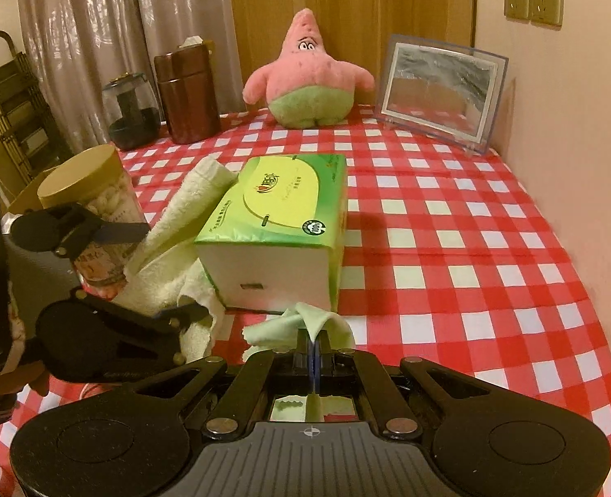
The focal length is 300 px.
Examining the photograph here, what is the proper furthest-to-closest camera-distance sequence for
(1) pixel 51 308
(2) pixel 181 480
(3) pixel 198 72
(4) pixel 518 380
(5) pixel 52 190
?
(3) pixel 198 72 > (5) pixel 52 190 > (4) pixel 518 380 > (1) pixel 51 308 > (2) pixel 181 480

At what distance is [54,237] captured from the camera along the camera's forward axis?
0.503ft

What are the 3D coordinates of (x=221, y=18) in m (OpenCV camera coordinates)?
(-0.407, -1.115, 1.135)

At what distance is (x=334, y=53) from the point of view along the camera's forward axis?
1.749 feet

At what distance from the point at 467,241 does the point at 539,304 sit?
100 mm

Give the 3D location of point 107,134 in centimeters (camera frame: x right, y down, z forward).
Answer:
(-127.3, -74.6, 157.4)

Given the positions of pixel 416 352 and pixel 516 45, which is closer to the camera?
pixel 416 352

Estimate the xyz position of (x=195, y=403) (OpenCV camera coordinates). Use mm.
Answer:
(-26, 36, 63)

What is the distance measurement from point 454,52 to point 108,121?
0.69m

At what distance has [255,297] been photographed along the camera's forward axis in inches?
9.14

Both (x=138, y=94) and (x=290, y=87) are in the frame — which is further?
(x=138, y=94)

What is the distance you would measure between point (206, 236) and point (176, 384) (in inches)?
5.48

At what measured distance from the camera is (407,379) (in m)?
0.08

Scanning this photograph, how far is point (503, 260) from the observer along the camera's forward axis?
0.26 meters

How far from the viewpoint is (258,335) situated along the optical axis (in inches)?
6.24

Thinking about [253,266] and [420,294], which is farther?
[420,294]

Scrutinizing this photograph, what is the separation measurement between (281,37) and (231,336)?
577mm

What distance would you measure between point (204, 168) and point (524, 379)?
304mm

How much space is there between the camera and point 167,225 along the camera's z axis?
0.23m

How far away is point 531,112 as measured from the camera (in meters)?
0.32

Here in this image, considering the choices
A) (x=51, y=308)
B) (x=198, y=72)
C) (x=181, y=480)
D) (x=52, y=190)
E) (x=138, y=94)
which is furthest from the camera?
(x=138, y=94)

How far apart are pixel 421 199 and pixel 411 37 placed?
317mm

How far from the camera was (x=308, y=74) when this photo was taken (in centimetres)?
44.6
